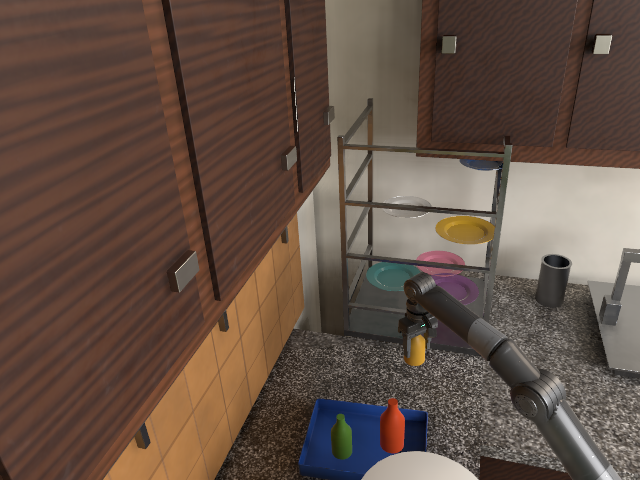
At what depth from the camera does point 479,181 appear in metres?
2.276

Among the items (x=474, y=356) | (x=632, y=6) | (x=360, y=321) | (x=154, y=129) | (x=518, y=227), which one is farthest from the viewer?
(x=518, y=227)

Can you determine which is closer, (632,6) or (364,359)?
(632,6)

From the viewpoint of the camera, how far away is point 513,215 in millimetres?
2306

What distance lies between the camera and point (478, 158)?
1.783 meters

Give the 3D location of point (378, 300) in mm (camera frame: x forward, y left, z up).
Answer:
(2235, -246, -254)

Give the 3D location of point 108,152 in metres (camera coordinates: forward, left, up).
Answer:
(0.694, 0.276, 0.114)

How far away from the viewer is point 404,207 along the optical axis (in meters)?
1.749

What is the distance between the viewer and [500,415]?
1711 millimetres

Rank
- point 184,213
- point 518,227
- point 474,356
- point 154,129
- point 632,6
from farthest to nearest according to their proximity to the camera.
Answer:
point 518,227 > point 474,356 > point 632,6 > point 184,213 > point 154,129

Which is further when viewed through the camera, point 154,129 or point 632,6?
point 632,6

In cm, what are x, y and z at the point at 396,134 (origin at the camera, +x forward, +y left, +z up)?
(227.9, -32.8, 45.2)

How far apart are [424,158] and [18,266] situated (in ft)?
6.322

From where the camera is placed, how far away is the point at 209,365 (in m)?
1.431

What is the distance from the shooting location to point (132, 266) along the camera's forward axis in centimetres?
76.8

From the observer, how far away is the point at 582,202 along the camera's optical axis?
219.5 cm

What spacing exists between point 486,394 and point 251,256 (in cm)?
105.3

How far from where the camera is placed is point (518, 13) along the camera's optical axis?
5.039 feet

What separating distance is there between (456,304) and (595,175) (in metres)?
1.123

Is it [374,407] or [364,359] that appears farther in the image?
[364,359]

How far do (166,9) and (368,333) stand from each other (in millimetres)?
1498

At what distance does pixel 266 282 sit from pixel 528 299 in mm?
1157

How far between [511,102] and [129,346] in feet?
4.499
